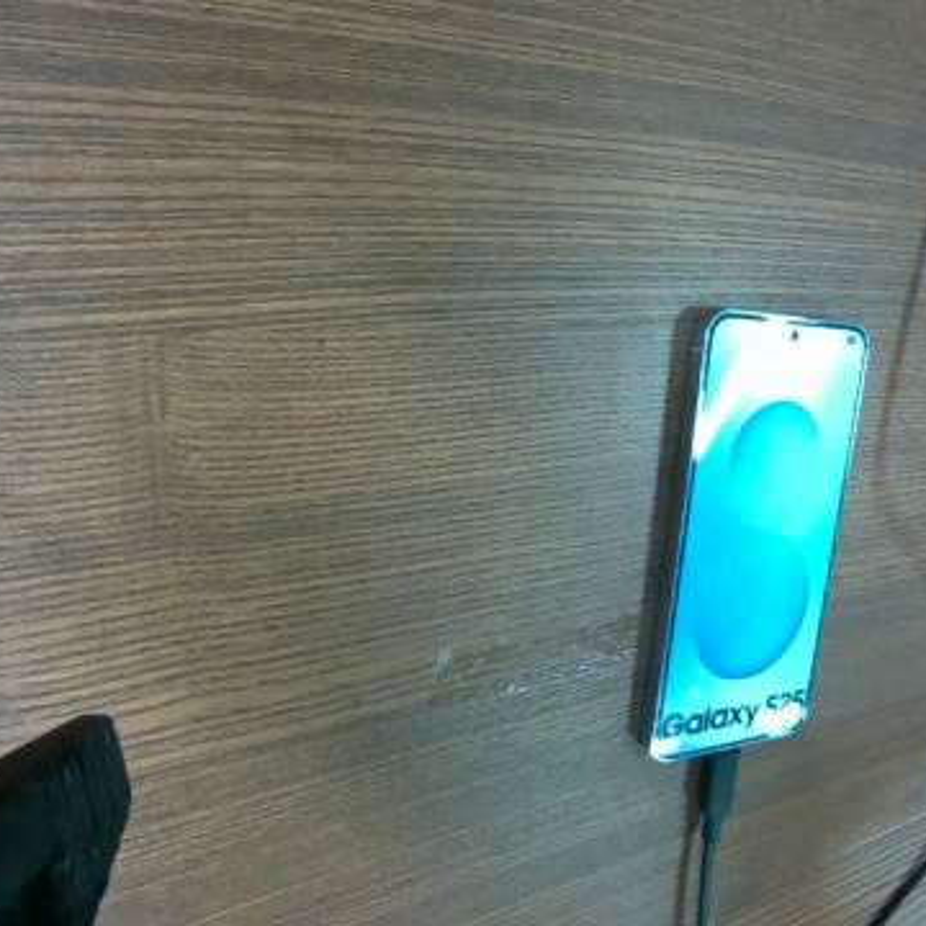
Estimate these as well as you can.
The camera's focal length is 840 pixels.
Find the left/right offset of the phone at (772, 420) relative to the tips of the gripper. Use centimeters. 7.5 centimeters right.
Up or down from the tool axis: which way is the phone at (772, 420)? It's down in the gripper's frame.
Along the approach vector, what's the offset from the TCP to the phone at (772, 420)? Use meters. I'd say 0.173 meters.
